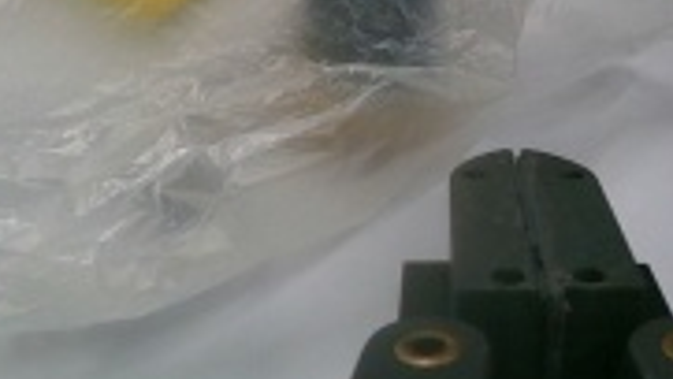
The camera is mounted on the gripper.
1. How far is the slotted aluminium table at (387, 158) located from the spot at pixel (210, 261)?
not in this picture
